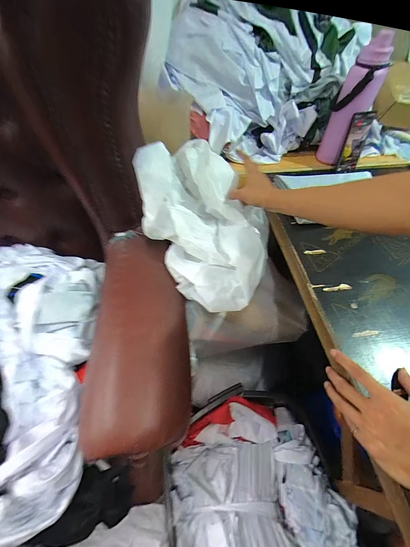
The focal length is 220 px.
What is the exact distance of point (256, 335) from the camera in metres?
0.664

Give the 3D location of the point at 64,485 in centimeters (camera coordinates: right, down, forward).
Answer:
(-25.8, 39.0, 40.8)

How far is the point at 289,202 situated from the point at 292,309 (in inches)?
15.23

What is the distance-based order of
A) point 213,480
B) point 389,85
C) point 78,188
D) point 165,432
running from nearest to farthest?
point 165,432
point 78,188
point 213,480
point 389,85

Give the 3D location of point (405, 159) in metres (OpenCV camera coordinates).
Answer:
(0.696, -0.397, 0.771)

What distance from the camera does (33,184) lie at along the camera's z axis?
527 mm

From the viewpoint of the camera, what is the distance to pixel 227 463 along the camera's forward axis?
60.7 cm

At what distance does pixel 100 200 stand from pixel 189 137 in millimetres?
364

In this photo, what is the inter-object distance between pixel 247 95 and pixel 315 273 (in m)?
0.559

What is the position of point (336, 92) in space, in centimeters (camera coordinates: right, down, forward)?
(40.8, -56.0, 68.8)

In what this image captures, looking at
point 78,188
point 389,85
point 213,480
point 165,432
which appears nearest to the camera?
point 165,432

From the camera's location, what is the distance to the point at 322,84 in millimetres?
681

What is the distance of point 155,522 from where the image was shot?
2.685 ft

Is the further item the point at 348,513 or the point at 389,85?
the point at 389,85

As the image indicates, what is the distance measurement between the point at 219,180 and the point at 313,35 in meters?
0.483

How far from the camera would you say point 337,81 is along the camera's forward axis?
0.672 meters

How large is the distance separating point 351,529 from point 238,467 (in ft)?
0.878

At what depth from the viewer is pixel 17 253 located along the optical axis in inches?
23.70

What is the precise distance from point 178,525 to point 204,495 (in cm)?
8.3

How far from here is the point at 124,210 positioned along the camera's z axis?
1.742 ft

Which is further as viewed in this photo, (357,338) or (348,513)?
(348,513)

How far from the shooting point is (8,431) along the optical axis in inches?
16.86

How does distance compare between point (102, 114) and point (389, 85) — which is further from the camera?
point (389, 85)
